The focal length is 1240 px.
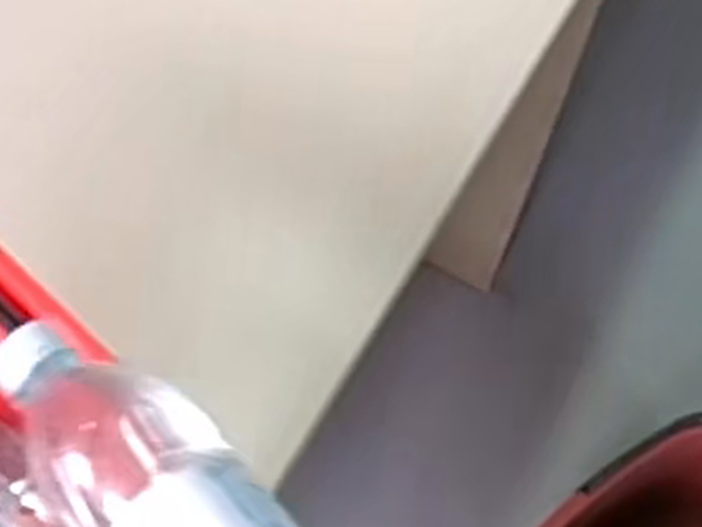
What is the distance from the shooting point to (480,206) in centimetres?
149.7

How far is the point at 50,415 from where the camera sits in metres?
0.456

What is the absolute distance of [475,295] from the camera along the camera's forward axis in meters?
1.606

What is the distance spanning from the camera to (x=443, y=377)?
1550 millimetres

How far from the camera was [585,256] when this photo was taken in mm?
1691

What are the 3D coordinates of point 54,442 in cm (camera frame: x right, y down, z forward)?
(-11.0, 6.7, 45.6)

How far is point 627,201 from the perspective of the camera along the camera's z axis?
1711 mm

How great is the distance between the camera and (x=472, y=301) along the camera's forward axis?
160.0 cm

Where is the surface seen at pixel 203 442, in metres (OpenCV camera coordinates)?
(-0.055, 0.067, 0.460)

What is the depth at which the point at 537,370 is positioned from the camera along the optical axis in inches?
64.23

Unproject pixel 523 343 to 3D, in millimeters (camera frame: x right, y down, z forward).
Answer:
(228, 107, 1650)

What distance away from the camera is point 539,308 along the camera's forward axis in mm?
1670
